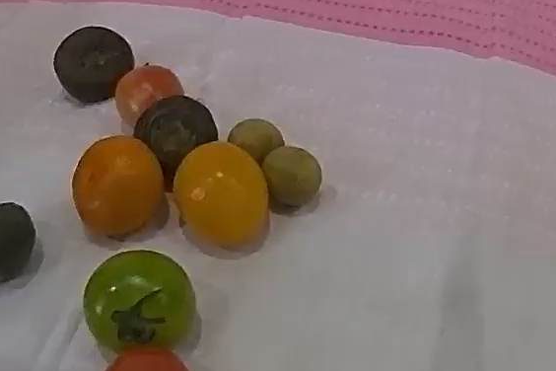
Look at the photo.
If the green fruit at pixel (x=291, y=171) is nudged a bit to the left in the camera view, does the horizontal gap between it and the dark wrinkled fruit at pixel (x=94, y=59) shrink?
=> Yes.
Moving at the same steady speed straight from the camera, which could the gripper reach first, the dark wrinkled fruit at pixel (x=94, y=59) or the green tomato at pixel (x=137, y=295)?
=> The green tomato.
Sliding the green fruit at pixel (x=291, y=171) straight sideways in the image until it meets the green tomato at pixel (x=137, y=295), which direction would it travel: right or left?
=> Left.
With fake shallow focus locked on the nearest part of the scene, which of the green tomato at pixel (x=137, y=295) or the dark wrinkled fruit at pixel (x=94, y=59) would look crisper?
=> The green tomato.
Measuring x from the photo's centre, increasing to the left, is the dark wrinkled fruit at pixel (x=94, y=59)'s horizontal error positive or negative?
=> Positive.
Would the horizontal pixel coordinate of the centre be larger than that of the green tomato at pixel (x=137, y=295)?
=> Yes.
